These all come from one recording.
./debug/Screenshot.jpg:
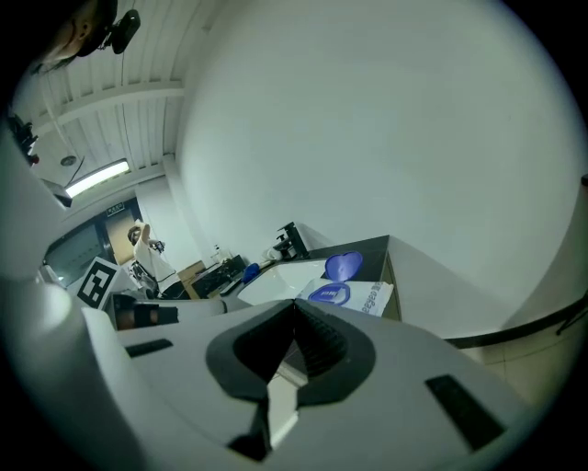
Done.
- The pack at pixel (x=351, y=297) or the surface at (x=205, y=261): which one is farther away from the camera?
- the surface at (x=205, y=261)
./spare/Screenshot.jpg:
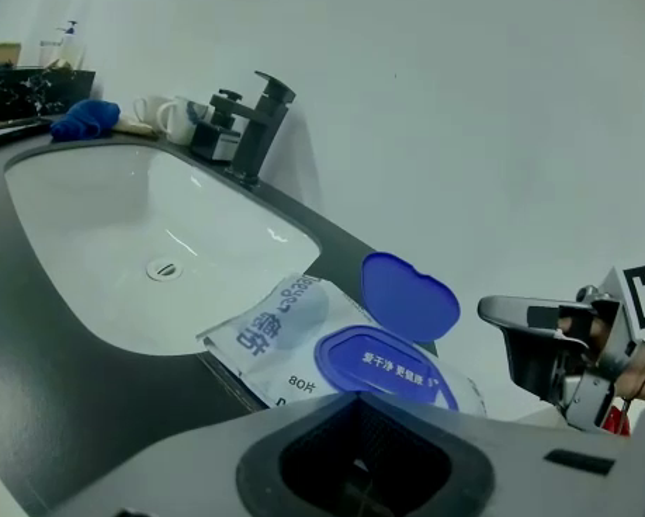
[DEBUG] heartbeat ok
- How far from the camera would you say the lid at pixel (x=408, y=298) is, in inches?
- 7 inches
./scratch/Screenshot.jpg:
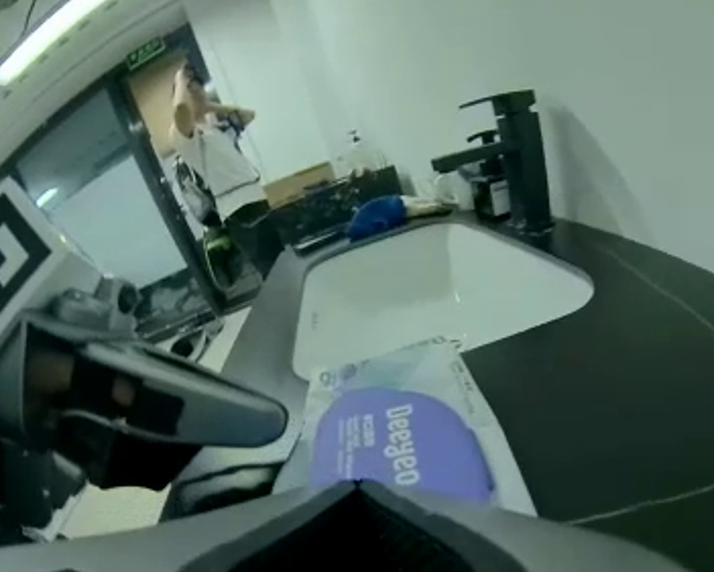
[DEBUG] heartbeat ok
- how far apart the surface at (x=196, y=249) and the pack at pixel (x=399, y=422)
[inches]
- 123 inches
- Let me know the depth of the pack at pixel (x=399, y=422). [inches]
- 5 inches
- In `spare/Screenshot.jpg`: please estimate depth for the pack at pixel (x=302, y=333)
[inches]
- 5 inches
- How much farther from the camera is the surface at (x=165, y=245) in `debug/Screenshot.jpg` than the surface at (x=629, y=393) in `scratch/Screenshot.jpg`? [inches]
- 64 inches
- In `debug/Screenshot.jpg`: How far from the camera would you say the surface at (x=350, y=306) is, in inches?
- 8 inches
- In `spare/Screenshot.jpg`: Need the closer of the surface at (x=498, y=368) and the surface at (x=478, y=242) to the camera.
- the surface at (x=478, y=242)
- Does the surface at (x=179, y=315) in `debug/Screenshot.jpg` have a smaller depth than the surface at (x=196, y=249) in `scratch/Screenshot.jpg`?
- yes
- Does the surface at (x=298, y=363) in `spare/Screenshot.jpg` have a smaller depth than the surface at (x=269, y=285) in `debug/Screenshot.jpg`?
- yes
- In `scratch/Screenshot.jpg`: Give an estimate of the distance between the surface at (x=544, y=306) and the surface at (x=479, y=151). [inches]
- 8 inches
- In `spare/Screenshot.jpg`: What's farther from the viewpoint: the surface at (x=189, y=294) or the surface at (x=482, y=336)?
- the surface at (x=482, y=336)
